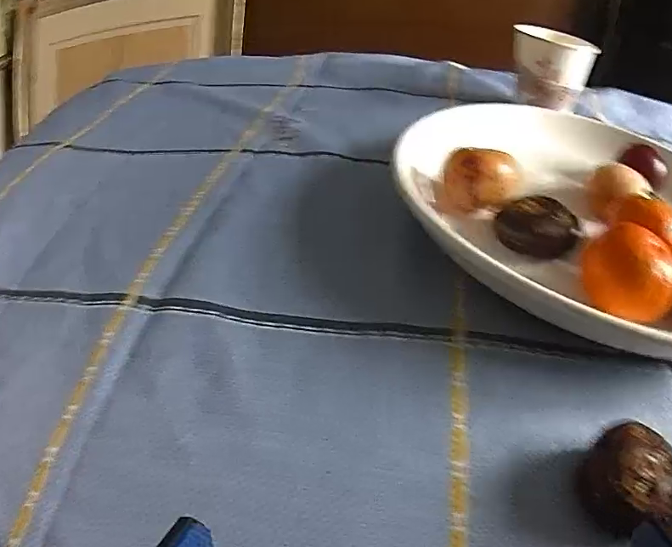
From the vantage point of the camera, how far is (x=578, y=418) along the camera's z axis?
19.0 centimetres

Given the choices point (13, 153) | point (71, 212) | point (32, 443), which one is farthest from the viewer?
point (13, 153)

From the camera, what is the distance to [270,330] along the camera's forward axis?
0.754 ft

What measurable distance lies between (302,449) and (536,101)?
1.289 feet

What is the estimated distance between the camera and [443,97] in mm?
487

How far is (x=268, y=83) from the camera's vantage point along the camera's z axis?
1.670 ft

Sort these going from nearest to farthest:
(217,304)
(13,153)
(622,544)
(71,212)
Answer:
(622,544)
(217,304)
(71,212)
(13,153)

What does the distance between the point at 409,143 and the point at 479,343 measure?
0.444ft

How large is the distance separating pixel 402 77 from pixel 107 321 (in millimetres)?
403

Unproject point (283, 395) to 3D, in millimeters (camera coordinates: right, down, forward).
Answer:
(-21, 47, 201)

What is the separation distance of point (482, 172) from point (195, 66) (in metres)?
0.425

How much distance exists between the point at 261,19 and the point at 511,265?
1172 millimetres

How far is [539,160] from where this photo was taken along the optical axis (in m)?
0.356

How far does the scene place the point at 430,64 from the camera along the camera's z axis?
1.826ft

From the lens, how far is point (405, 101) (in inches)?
18.53

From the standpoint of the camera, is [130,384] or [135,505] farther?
[130,384]

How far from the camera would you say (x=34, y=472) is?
0.567ft

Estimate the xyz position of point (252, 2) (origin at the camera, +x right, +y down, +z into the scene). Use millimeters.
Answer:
(-227, -681, 1177)

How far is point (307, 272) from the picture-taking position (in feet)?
0.859

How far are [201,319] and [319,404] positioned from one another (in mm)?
74

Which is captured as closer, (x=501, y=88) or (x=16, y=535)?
(x=16, y=535)

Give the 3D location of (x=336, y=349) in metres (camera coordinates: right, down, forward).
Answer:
(0.000, 0.032, 0.220)

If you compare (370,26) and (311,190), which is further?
(370,26)
